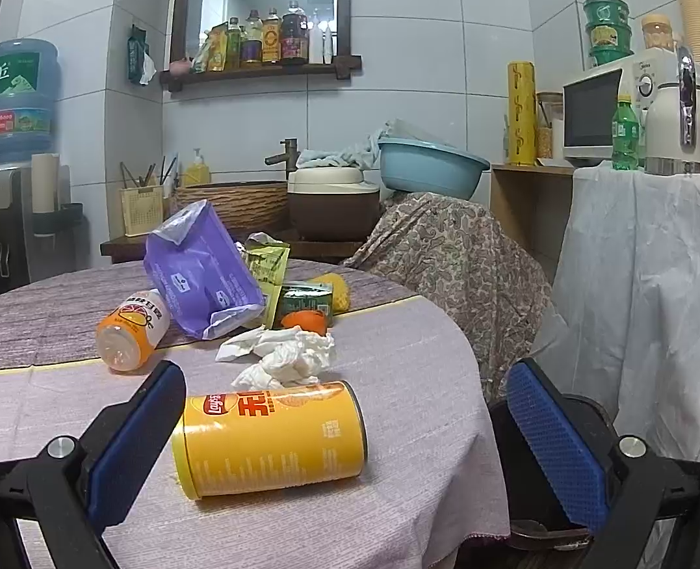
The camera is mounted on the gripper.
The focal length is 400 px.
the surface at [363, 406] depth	13 inches.
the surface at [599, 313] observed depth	26 inches.
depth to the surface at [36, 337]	16 inches.
